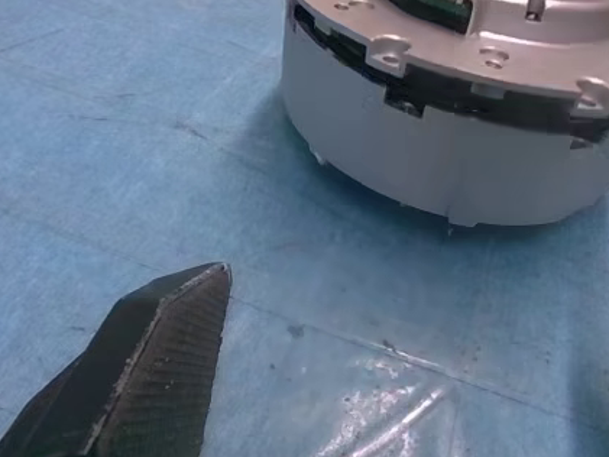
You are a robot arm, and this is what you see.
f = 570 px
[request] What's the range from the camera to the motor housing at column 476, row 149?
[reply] 10.3 centimeters.
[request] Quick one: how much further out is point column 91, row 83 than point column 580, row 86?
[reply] 6.0 centimeters.
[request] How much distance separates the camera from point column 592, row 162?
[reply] 10.7 centimeters.
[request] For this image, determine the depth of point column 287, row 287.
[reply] 11.3 centimeters.
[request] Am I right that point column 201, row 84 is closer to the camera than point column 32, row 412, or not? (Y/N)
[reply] N.
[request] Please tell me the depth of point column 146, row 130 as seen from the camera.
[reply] 14.2 centimeters.
